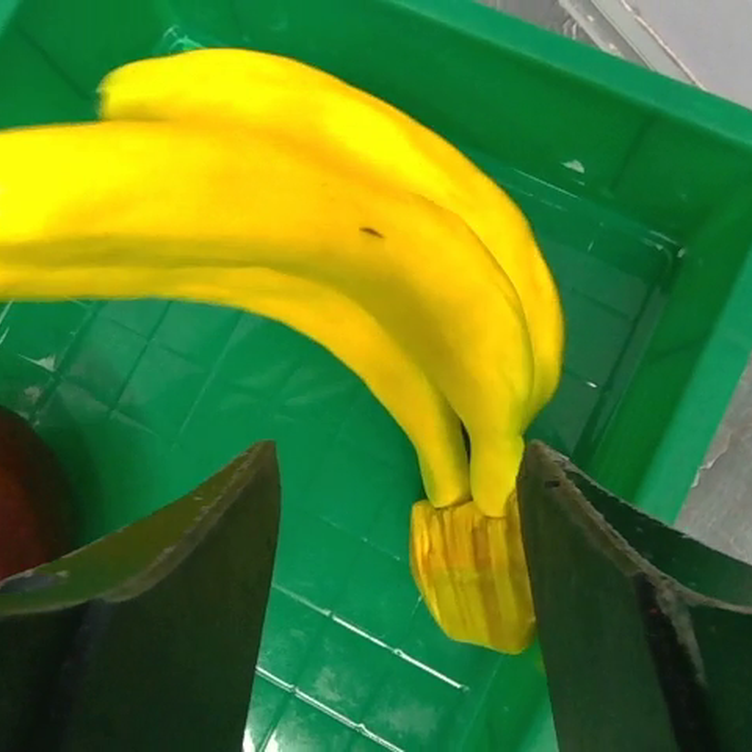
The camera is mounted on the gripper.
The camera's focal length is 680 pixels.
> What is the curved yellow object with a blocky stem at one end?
It is a bunch of bananas, which appears to be artificial.
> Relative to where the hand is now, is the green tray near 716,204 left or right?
right
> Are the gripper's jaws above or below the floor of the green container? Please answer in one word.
Above
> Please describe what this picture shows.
The picture shows a bunch of yellow bananas in a green plastic tray, with two dark gripper jaws in the foreground and part of a dark red object at the left edge.
